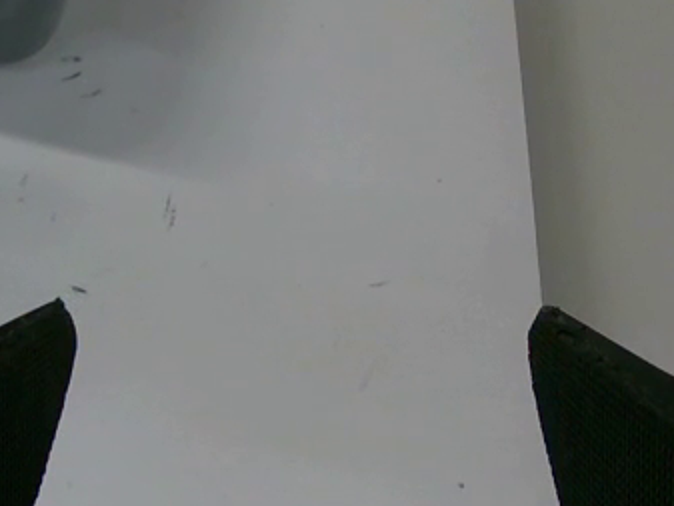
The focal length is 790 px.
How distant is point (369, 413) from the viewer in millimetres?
404

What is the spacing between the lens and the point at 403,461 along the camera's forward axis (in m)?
0.402

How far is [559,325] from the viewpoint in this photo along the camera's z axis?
0.133 metres

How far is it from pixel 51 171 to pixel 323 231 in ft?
0.476

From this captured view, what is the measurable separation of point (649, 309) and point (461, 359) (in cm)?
10.6

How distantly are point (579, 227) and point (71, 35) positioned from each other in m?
0.321

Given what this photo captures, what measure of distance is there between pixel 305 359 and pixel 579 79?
0.277 m

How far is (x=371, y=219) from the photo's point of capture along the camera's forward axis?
45.0 centimetres

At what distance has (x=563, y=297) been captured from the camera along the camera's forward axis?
49.5 cm

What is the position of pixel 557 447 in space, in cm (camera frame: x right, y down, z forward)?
(3.7, 3.2, 13.2)

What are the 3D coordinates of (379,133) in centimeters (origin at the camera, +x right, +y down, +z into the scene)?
(2.5, -7.3, 47.7)

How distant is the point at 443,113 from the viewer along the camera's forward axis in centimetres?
50.5

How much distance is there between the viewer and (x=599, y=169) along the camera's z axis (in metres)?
0.490

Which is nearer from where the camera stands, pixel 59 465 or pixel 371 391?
pixel 59 465

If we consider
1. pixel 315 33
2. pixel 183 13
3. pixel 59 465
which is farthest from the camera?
pixel 315 33

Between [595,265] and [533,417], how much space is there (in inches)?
3.98

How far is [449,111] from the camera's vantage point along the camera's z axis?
50.9 cm

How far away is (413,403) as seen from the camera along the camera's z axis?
1.370 ft

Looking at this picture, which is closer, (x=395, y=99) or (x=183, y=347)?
(x=183, y=347)

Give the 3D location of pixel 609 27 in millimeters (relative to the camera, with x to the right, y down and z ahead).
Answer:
(178, -148, 508)

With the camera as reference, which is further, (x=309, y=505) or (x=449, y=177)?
(x=449, y=177)

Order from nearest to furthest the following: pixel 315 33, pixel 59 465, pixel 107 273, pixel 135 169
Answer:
pixel 59 465 → pixel 107 273 → pixel 135 169 → pixel 315 33

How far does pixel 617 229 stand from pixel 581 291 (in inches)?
1.74
